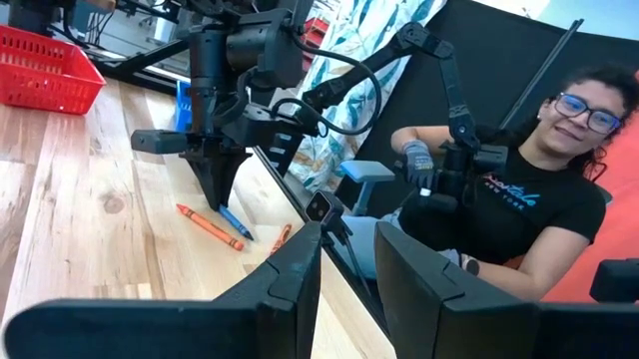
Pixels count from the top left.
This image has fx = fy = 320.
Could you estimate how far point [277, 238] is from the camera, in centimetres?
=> approx. 42.7 centimetres
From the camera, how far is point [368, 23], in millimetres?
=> approx. 2291 millimetres
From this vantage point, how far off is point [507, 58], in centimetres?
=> approx. 148.6 centimetres
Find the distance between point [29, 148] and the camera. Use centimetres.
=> approx. 35.0 centimetres
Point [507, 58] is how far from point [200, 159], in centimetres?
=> approx. 159.0 centimetres
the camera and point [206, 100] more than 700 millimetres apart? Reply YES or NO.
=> NO
